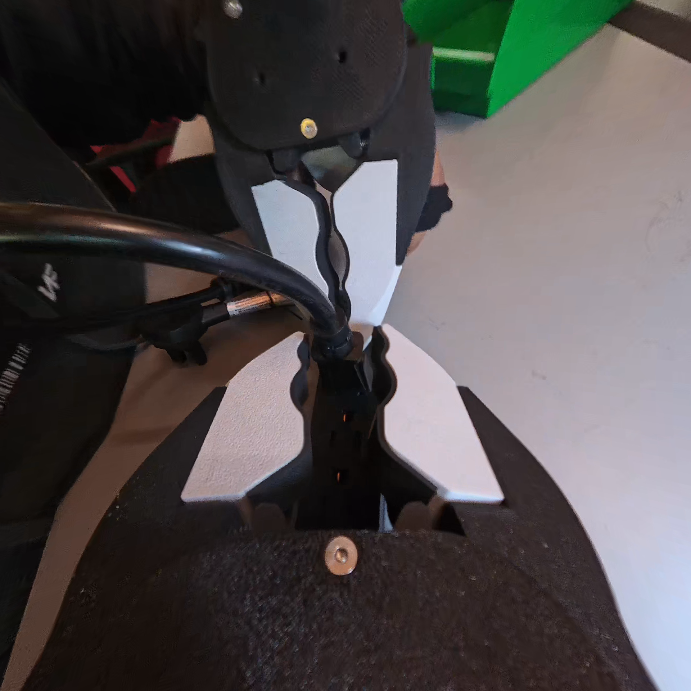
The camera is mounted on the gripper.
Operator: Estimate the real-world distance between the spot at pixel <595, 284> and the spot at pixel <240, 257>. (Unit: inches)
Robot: 8.5 inches
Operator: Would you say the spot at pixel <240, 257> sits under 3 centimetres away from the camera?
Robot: Nope
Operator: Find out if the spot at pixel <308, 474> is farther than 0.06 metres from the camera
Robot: Yep
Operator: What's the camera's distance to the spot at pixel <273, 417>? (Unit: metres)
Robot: 0.080 metres
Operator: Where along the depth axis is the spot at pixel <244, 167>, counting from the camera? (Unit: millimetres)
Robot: 121 millimetres
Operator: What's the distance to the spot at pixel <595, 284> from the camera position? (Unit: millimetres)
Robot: 181 millimetres
